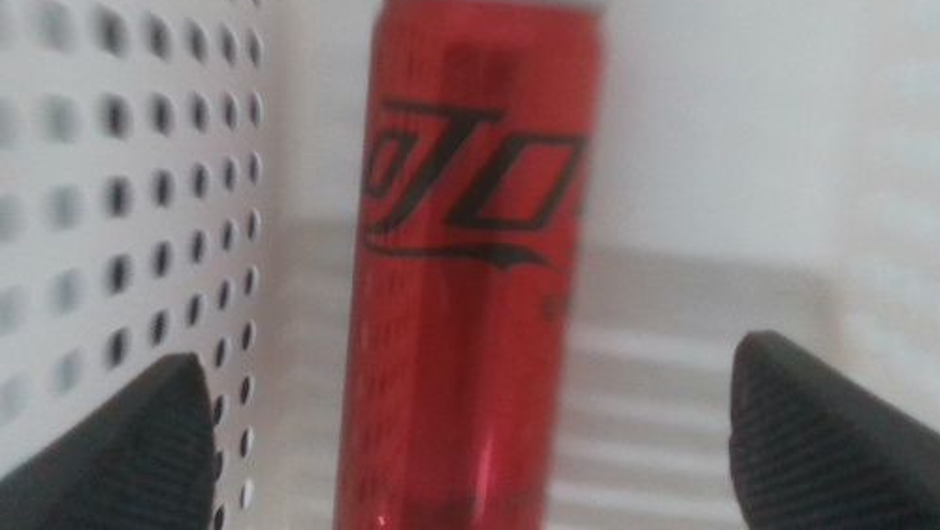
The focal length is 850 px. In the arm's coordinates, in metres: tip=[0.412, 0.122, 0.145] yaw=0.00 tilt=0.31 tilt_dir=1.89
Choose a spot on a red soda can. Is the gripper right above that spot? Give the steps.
Red soda can: pixel (477, 236)
Where the gripper would land: (504, 306)
Error right in the image ≈ -0.005 m
Error up in the image ≈ 0.017 m
Image right, in the arm's axes = (cos(yaw), sin(yaw)) = (cos(0.00), sin(0.00)) = (1.000, 0.000)
Image up, in the arm's axes = (-sin(yaw), cos(yaw)) = (0.000, 1.000)
Move = error right × image right + error up × image up = -0.005 × (1.000, 0.000) + 0.017 × (0.000, 1.000) = (-0.005, 0.017) m
Target = tip + move = (0.412, 0.122) + (-0.005, 0.017) = (0.407, 0.139) m
Length of the move = √((-0.005)² + 0.017²) = 0.018 m
Lined up (within 0.02 m)? 0.018 < 0.02, so yes
